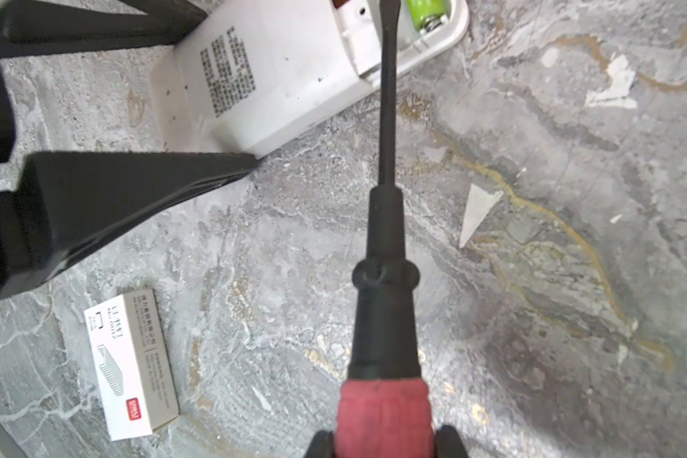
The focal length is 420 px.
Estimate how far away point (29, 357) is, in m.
0.248
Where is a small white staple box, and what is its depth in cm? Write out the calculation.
Position in the image: (140, 405)
Edge pixels: (98, 371), (167, 357)
Size in the image = √((167 − 98)² + (371 − 357)²) = 70 px
Actual size ≈ 3.1 cm
Distance from the camera = focal length × actual size / size in the image = 420 × 3.1 / 70 = 18.6 cm
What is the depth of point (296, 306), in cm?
16.1
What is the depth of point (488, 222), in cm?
12.9
